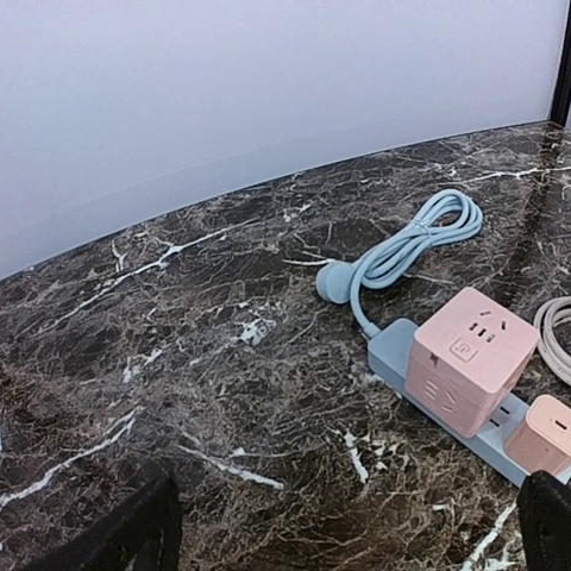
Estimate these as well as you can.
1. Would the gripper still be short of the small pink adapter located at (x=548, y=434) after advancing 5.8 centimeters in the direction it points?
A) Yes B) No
A
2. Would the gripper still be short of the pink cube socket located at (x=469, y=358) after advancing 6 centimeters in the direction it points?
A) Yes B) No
A
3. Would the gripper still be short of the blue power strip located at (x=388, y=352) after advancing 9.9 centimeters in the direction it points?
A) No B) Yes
B
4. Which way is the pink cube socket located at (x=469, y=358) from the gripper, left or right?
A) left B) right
B
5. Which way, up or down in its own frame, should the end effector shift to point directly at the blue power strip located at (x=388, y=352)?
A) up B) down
B
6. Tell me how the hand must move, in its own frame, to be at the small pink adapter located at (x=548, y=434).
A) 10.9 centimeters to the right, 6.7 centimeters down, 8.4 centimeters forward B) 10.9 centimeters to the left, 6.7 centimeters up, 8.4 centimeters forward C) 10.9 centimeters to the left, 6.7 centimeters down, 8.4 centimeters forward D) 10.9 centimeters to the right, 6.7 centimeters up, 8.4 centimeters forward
A
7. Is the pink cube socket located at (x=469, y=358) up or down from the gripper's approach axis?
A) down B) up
A
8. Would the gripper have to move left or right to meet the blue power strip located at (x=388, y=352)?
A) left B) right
B
